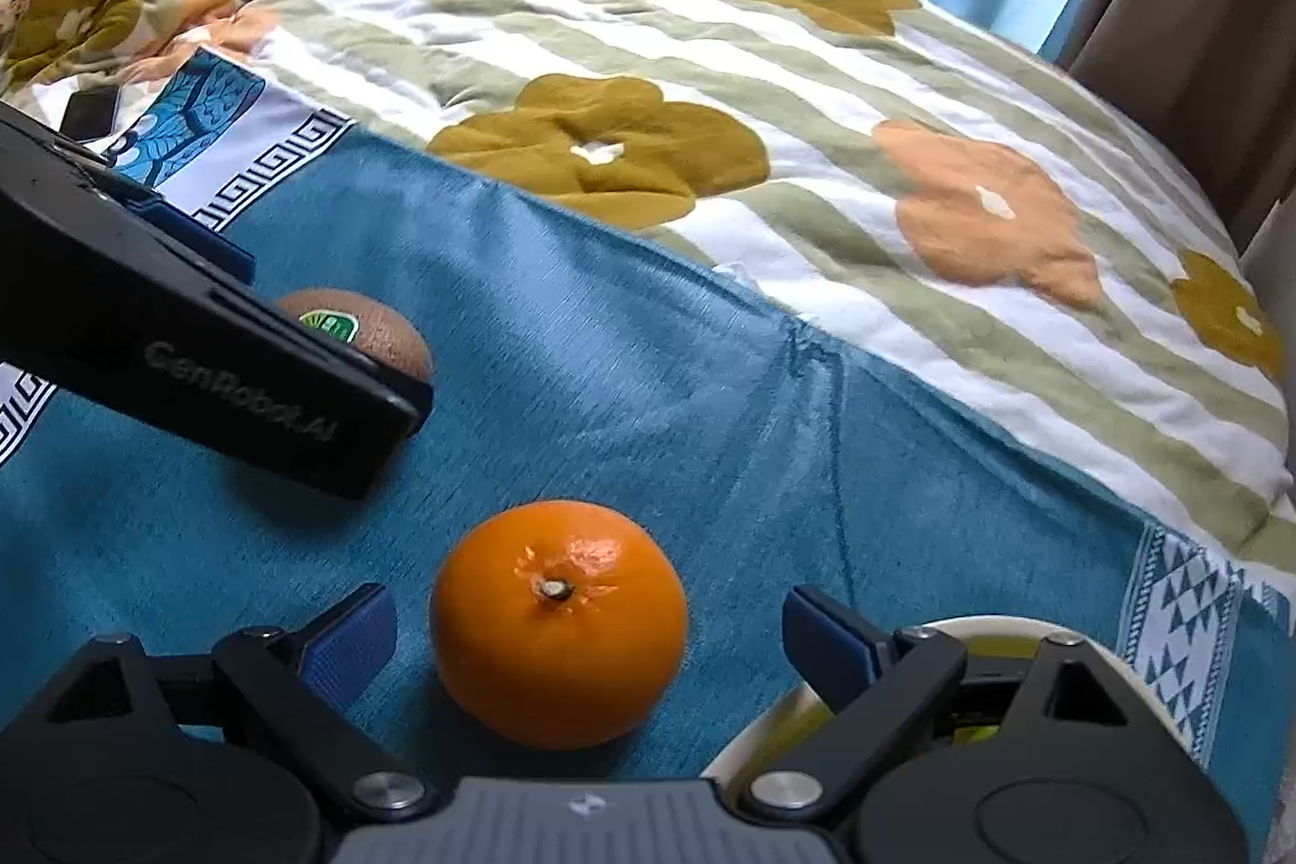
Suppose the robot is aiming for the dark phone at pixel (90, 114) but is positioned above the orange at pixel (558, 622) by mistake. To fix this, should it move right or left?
left
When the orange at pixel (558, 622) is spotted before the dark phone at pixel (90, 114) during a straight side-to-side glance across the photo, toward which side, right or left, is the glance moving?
left
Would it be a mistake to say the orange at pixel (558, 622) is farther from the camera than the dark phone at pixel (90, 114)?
yes
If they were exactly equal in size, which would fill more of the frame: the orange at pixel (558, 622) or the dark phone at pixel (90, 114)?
the orange
